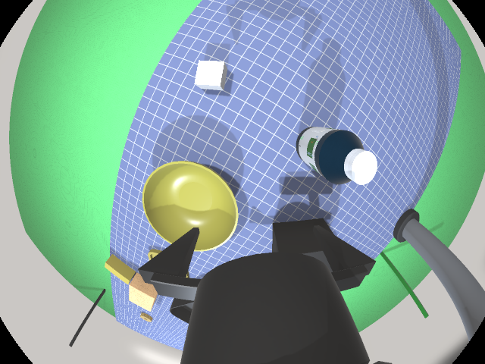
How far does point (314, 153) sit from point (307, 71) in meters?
0.14

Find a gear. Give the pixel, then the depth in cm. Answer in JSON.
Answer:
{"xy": [146, 317], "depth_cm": 45.6}

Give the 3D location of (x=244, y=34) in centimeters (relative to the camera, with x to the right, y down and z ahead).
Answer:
(0.3, -22.0, 19.0)

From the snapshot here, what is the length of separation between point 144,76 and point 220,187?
115.8 cm

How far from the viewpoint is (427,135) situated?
0.22 m

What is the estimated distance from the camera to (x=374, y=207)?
0.909 ft

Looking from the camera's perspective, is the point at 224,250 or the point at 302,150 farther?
the point at 224,250

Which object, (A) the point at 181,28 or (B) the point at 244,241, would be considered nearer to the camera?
(A) the point at 181,28

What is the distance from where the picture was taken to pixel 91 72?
84.5 cm

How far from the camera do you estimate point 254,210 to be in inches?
11.20

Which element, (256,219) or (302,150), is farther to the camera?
(256,219)

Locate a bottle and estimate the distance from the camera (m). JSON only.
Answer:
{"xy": [336, 155], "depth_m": 0.142}

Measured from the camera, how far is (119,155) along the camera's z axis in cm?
109.3

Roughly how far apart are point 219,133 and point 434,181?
2.29 m

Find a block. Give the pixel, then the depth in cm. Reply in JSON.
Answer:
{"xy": [211, 75], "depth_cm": 18.6}

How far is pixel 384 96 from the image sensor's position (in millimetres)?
205

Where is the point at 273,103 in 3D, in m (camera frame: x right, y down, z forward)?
(0.044, -0.113, 0.226)

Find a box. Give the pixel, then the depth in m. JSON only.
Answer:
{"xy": [142, 292], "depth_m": 0.328}

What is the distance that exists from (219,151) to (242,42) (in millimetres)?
171

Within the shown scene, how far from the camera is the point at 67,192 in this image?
1.24m

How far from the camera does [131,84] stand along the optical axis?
0.91 metres

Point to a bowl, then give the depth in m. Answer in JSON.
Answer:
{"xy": [190, 204], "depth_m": 0.281}
